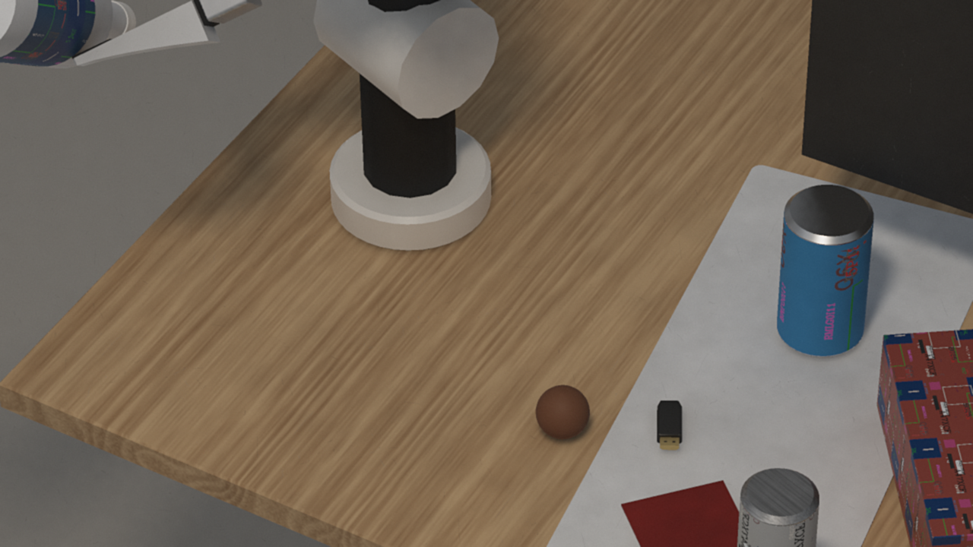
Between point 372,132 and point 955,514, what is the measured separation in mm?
568

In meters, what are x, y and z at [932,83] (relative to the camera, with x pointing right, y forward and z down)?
(0.321, 2.515, -0.136)

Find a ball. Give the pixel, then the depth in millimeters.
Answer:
(562, 412), 2543 millimeters

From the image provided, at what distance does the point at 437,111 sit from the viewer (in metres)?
2.644

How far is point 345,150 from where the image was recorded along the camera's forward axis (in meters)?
2.760

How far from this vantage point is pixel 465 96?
8.713 feet

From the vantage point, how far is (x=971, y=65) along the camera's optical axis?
2486mm

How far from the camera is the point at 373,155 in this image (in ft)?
8.870

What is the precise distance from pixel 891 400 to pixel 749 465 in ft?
0.374

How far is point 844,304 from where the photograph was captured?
2590mm

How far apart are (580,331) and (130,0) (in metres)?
1.700

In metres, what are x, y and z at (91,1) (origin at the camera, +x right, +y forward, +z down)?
(-0.269, 2.384, -0.186)

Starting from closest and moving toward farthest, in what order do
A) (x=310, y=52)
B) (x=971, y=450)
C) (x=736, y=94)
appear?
1. (x=971, y=450)
2. (x=736, y=94)
3. (x=310, y=52)

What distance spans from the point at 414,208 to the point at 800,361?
325 millimetres

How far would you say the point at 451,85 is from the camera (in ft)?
8.655

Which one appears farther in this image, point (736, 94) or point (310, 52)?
point (310, 52)

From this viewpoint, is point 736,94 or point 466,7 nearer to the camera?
point 466,7

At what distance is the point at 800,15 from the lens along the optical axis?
293.7 cm
